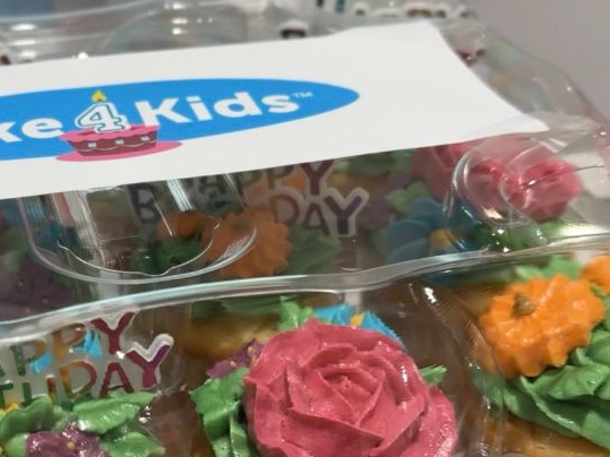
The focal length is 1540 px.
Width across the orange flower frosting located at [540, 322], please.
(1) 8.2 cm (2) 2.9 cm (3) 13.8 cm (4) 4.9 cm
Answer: (2)
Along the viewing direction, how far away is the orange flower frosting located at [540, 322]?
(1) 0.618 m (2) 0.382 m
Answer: (2)
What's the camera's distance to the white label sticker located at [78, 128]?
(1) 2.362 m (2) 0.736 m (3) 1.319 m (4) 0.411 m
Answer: (4)
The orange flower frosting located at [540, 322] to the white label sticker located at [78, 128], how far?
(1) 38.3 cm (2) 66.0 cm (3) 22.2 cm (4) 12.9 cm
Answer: (4)
